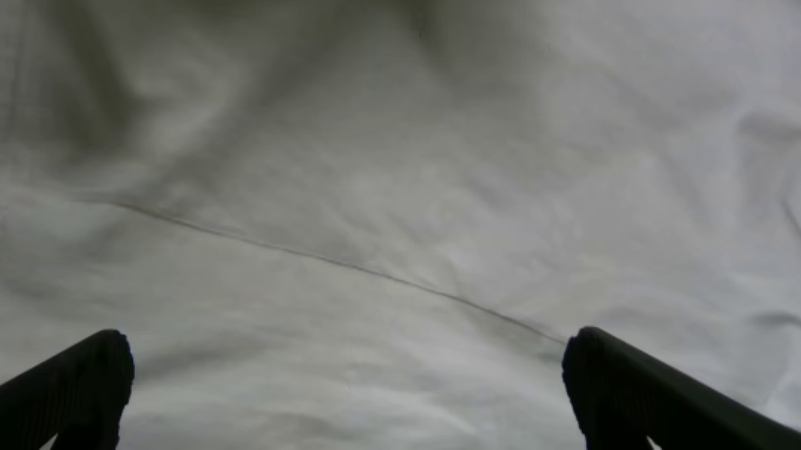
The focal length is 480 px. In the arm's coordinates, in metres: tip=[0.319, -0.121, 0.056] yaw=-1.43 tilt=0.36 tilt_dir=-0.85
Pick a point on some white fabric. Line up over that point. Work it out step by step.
White fabric: at (338, 148)
Where the gripper would land: (284, 238)
Offset right in the picture ≈ 0.017 m
Offset up in the picture ≈ 0.028 m
Picture right, in the arm's axes = (cos(yaw), sin(yaw)) = (cos(-1.43), sin(-1.43)) = (0.140, -0.990)
Picture up, in the arm's axes = (-sin(yaw), cos(yaw)) = (0.990, 0.140)
Move = offset right * picture right + offset up * picture up = 0.017 * (0.140, -0.990) + 0.028 * (0.990, 0.140) = (0.030, -0.013) m
Target = tip + move = (0.319, -0.121) + (0.030, -0.013) = (0.349, -0.134) m
Distance to move = sqrt(0.030^2 + (-0.013)^2) = 0.033 m
Lined up already (within 0.02 m)? 0.033 >= 0.02, so no
